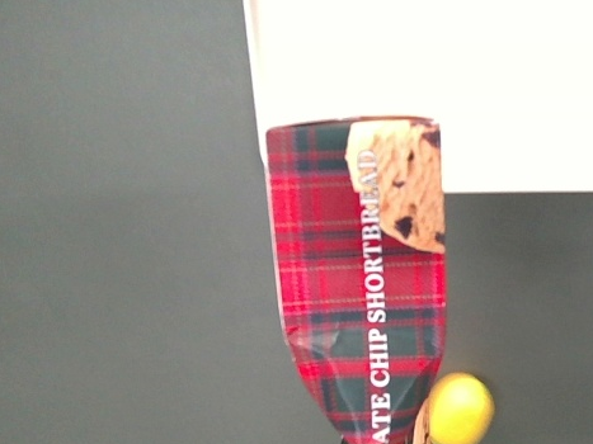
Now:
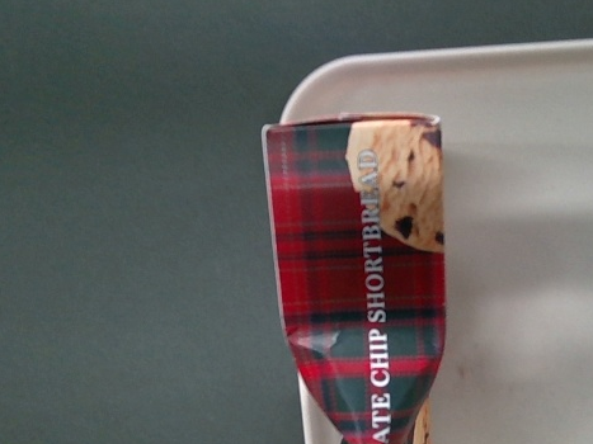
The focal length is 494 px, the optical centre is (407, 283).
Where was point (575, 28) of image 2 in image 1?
out of view
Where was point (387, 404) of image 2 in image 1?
moved
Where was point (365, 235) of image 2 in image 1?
moved
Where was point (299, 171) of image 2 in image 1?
moved
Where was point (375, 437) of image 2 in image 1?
moved
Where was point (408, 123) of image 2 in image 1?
moved
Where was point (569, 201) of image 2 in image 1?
out of view
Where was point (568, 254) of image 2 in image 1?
out of view
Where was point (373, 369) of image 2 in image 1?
moved
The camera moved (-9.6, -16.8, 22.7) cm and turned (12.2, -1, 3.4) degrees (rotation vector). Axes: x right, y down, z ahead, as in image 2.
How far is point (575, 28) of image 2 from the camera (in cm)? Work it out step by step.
Match in image 1: out of view, so can't triangulate
Depth: about 19.8 cm
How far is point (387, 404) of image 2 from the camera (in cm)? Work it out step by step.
Match in image 1: it moved, so can't triangulate
Depth: about 11.5 cm
